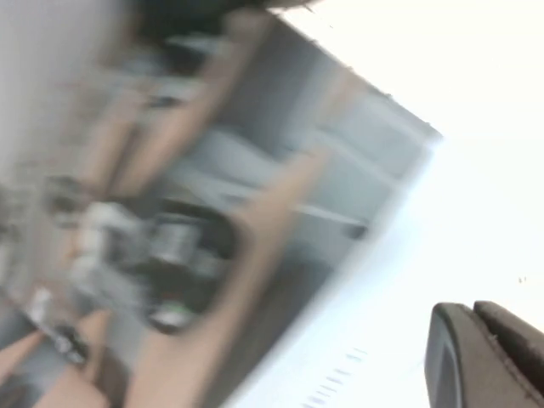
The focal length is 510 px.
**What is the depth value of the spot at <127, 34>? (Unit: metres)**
0.427 metres.

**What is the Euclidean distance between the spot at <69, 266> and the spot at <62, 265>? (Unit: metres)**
My estimate is 0.004 metres.

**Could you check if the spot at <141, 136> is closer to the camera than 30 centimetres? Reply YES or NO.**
NO.

